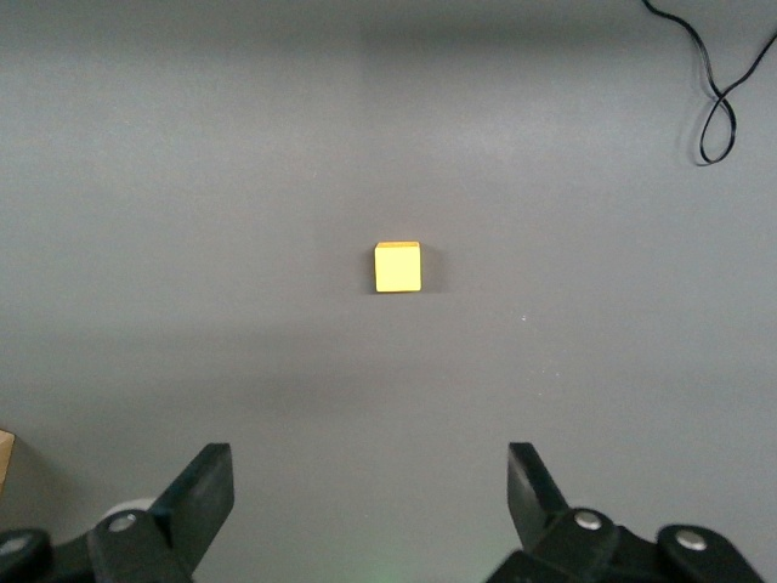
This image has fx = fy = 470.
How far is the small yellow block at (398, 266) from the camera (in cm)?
52.9
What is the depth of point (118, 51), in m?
0.54
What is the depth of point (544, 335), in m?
0.59
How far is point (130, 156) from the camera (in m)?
0.56
